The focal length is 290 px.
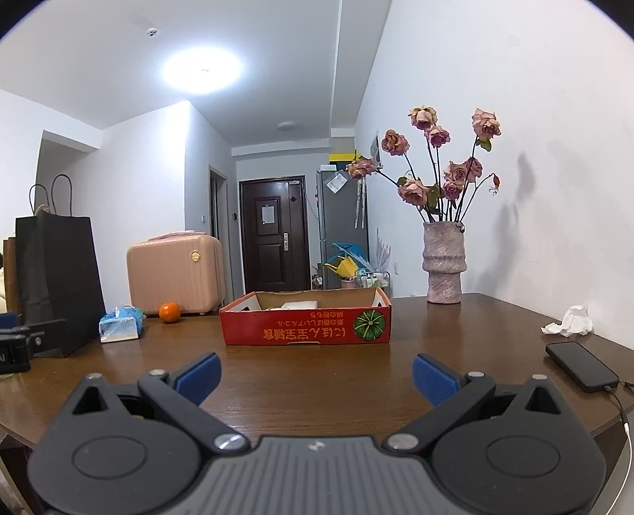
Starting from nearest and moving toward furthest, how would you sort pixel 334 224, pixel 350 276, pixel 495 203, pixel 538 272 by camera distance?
pixel 538 272 < pixel 495 203 < pixel 350 276 < pixel 334 224

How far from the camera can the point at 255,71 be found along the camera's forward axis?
7.618ft

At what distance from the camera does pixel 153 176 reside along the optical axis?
275.1 centimetres

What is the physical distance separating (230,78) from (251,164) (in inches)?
97.78

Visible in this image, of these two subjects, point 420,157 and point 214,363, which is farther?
point 420,157

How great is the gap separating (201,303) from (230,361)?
397 mm

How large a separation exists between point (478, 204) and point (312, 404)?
2.994ft

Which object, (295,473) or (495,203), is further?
(495,203)

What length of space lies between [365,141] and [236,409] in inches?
125.17

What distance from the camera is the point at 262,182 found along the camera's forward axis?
493.2cm

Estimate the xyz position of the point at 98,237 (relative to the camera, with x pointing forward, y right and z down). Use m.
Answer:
(2.798, -2.669, -0.587)

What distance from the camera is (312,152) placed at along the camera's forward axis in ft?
15.782

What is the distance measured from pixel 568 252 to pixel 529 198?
0.202m

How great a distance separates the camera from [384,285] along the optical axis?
233.0cm

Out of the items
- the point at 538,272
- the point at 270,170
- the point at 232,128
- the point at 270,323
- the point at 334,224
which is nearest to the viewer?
the point at 270,323

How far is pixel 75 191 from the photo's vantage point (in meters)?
2.711

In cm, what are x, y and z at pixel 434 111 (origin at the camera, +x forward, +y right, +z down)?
(63.0, 30.4, -45.8)

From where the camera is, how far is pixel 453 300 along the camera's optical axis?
79.6cm

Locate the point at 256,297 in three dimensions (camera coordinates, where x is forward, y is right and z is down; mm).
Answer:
(762, -161, 30)

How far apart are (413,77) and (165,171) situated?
2.669 metres

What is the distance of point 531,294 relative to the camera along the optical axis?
2.110 ft

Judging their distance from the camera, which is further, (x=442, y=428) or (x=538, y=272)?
(x=538, y=272)

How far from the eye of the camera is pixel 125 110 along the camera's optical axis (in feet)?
8.032
